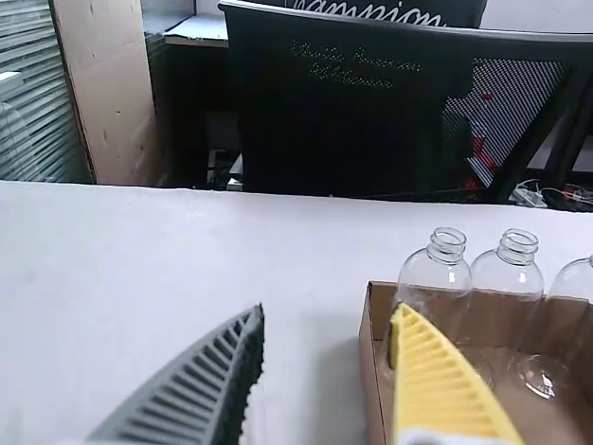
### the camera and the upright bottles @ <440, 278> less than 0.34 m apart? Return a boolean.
True

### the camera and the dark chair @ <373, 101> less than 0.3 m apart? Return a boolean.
False

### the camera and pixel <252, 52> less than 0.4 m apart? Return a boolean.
False

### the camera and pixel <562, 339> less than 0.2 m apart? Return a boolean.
False

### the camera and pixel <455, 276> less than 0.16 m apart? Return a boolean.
False

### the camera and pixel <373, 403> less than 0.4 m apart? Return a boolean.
True

